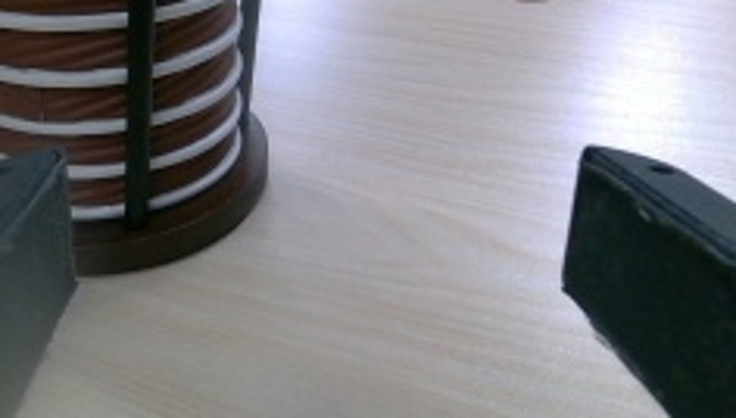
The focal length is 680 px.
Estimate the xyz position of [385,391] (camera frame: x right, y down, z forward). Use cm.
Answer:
(0.3, 4.3, 16.9)

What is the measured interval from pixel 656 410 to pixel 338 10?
0.273 m

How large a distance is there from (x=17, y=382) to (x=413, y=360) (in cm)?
11.4

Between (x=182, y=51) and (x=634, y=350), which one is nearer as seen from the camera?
(x=634, y=350)

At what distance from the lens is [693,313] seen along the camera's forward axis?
0.084 metres

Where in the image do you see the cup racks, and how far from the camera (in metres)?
(132, 4), 0.151 metres

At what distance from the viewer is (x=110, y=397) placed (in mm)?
158

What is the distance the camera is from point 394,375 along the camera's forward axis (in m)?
0.174

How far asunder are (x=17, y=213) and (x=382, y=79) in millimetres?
246

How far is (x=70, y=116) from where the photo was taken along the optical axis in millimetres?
168

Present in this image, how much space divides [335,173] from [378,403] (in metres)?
0.099

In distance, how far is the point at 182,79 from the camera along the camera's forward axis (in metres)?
0.179

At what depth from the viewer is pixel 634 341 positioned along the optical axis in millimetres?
95

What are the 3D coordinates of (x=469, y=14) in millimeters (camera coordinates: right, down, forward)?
(56, -111, 390)

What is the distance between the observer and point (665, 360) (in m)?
0.089

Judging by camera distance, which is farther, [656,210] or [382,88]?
[382,88]

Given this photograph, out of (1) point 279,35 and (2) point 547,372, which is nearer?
(2) point 547,372

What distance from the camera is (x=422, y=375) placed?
17.5cm
